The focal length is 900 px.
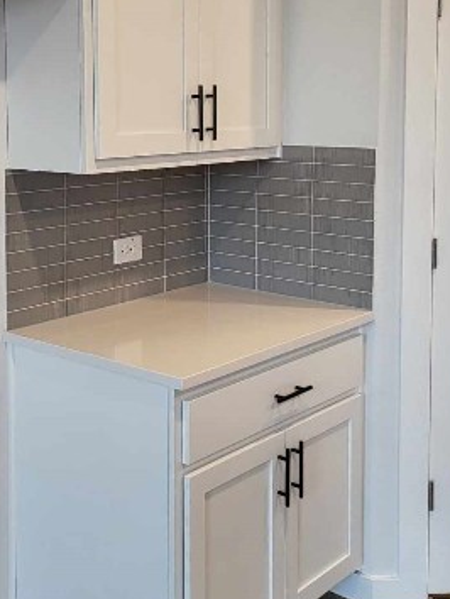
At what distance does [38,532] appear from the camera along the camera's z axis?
2.51m

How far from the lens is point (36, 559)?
253 centimetres

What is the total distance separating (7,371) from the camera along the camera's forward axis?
8.17 feet

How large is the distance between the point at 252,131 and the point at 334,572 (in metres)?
1.31

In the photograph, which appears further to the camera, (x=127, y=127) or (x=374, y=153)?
(x=374, y=153)

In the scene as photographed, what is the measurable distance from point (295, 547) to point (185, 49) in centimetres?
139

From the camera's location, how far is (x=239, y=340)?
242 cm

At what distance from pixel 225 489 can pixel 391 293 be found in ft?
2.72

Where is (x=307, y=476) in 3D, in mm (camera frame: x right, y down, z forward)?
(223, 480, 2595)

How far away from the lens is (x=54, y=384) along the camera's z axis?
237 centimetres

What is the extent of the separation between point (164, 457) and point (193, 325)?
506mm

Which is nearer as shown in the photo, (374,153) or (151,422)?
(151,422)

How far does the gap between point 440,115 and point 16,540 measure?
171cm

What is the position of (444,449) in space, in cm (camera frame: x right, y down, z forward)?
(66, 44, 285)

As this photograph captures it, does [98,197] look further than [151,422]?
Yes

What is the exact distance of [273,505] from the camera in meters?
2.47

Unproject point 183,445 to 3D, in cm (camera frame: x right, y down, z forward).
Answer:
(-10, 33, 214)

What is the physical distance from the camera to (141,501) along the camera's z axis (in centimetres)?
222

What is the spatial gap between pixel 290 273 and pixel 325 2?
2.82ft

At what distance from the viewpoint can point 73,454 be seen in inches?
93.2

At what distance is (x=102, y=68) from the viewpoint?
2.17 meters
